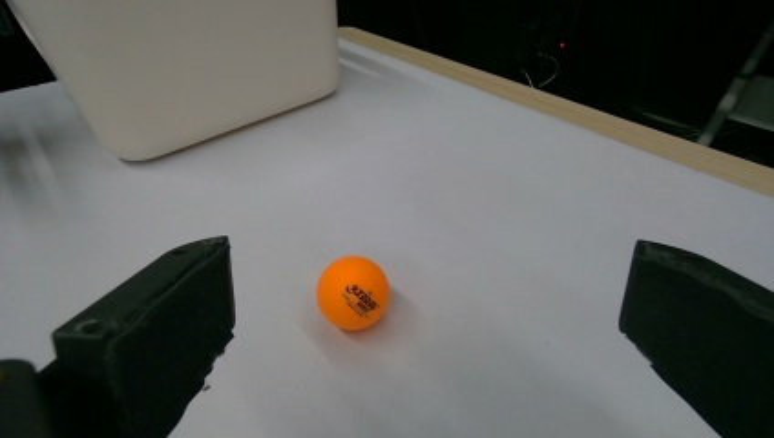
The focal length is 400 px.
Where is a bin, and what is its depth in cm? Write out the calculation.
Location: (183, 64)
Edges: (59, 81), (338, 81)
Size in pixels = 338 − 59 = 279 px
Real size ≈ 24.0 cm
Depth = focal length × real size ÷ size in pixels = 400 × 24.0 ÷ 279 = 34.4 cm
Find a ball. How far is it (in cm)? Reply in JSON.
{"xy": [353, 292], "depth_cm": 19.7}
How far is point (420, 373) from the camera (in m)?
0.201
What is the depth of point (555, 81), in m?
1.584
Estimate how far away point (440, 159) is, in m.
0.343
